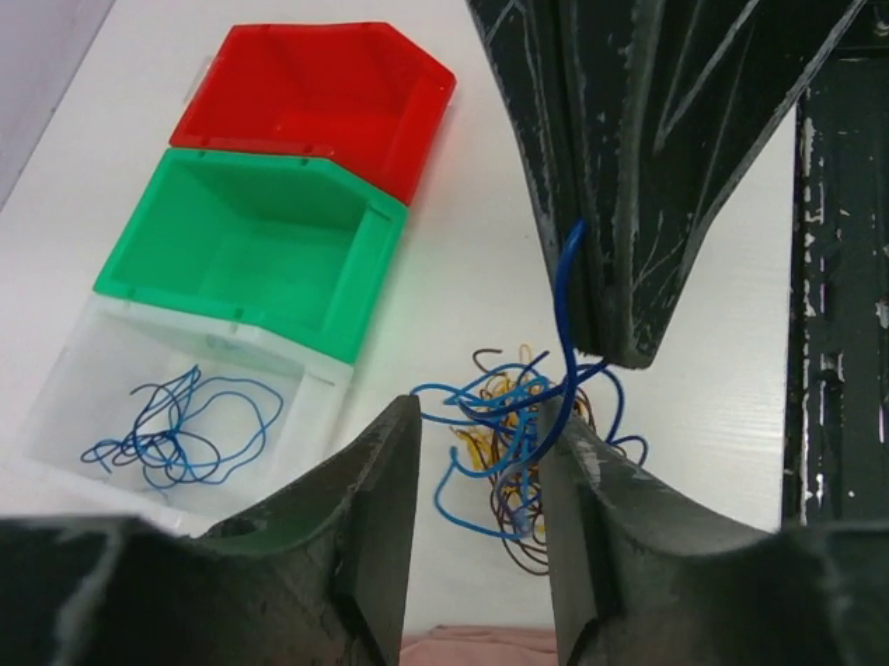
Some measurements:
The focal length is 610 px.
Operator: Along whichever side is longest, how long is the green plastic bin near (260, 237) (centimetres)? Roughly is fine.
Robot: 18 cm.
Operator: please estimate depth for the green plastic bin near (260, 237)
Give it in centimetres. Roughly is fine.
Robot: Approximately 49 cm.
